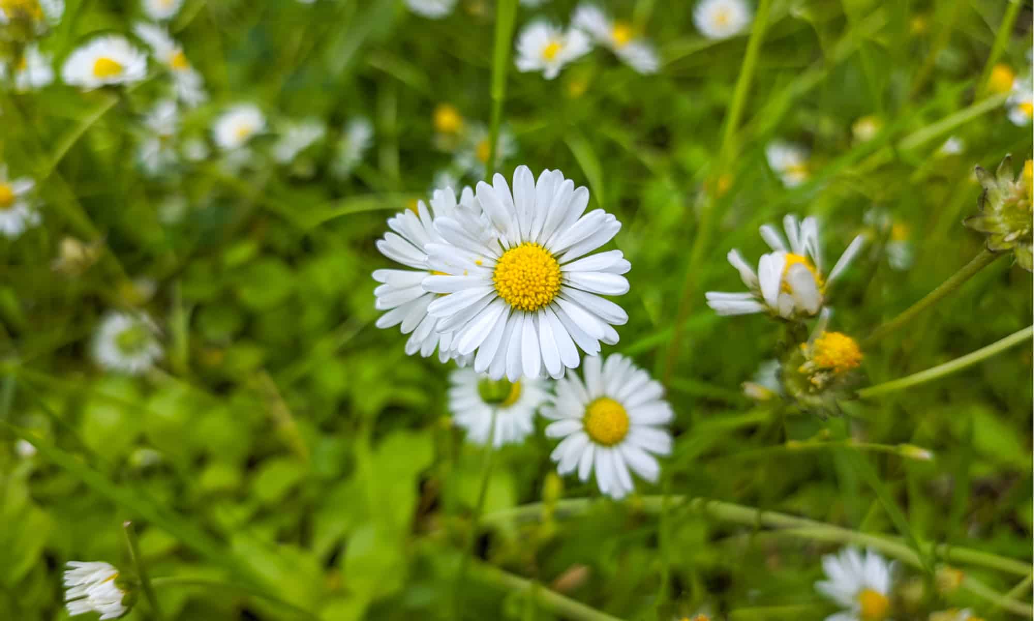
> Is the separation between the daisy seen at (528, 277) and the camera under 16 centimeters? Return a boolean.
true
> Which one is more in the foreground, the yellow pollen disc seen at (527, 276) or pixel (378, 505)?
yellow pollen disc seen at (527, 276)
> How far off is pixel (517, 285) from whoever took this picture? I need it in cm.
9.5
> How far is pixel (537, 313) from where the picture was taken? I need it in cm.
9.6
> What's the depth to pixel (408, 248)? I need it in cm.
9.8
